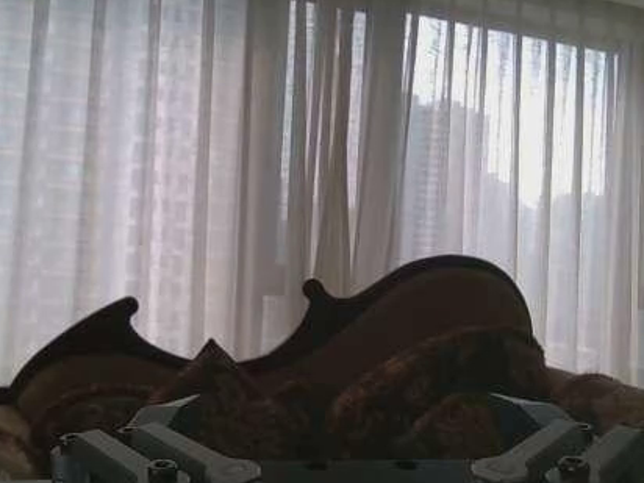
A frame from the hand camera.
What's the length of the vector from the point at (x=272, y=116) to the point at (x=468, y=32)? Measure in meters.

about 1.011 meters

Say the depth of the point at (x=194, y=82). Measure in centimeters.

about 239.8 centimeters

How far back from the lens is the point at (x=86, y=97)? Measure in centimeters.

about 227.2 centimeters

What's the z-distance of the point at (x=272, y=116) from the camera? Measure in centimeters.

about 248.8 centimeters

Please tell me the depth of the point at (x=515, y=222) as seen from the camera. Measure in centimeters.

about 283.3 centimeters

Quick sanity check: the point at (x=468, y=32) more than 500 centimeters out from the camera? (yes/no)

no

